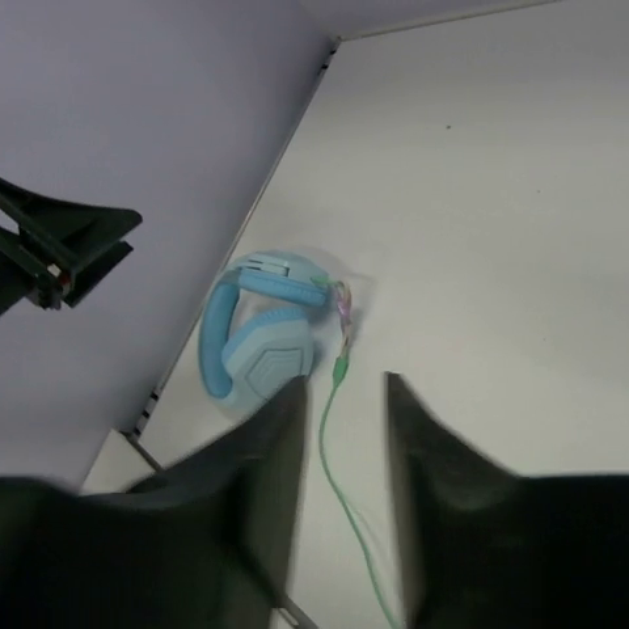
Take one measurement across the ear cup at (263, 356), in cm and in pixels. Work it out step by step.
Physical size ≈ 9.7 cm
Endpoints: (232, 378), (309, 326)
Apparent size = sqrt((309 - 232)^2 + (378 - 326)^2) = 93 px
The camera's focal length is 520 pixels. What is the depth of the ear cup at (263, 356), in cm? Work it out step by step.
Depth = focal length * physical size / apparent size = 520 * 9.7 / 93 = 54.2 cm
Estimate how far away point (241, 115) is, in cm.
80.4
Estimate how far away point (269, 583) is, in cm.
8.6
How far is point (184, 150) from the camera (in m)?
0.76
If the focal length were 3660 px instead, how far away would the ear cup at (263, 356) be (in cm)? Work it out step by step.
Depth = focal length * physical size / apparent size = 3660 * 9.7 / 93 = 381.7 cm
